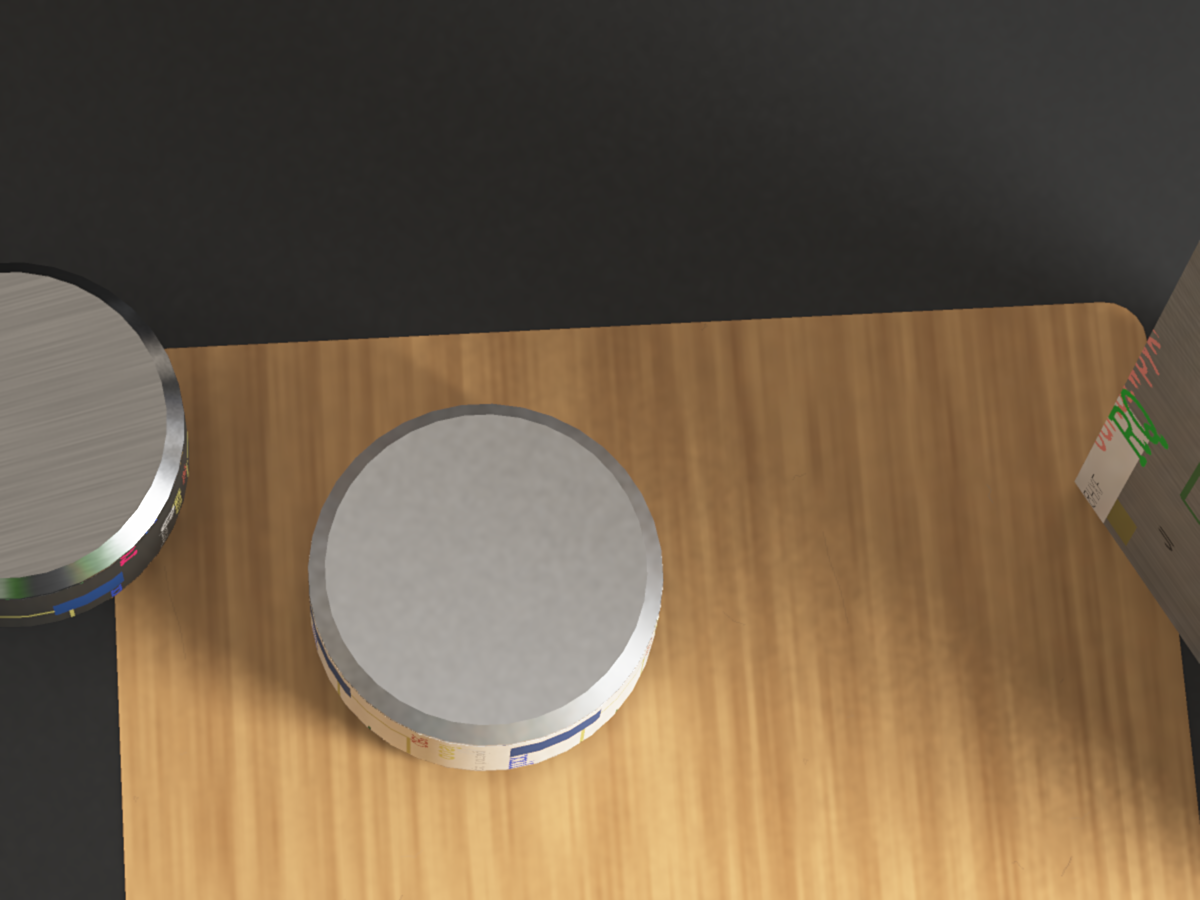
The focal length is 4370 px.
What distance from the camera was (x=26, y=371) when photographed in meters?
1.051

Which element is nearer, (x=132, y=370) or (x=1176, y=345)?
(x=1176, y=345)

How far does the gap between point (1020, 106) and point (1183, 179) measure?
0.150ft

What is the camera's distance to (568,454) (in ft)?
3.449

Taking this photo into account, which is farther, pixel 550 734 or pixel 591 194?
pixel 591 194

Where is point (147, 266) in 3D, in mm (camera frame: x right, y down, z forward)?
(-114, -46, 1098)

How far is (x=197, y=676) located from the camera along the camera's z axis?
1.067 m

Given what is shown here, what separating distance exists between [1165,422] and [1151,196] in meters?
0.126

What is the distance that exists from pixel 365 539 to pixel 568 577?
49 mm

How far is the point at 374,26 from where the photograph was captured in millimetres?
1120

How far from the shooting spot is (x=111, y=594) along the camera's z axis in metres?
1.064

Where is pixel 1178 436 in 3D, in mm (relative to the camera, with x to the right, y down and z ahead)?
(133, -3, 1002)

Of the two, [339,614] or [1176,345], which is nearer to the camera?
[1176,345]

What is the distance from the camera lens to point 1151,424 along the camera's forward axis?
1.014m

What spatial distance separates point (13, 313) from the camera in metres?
1.056

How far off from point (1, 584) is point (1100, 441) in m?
0.266

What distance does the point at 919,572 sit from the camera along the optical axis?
1083mm
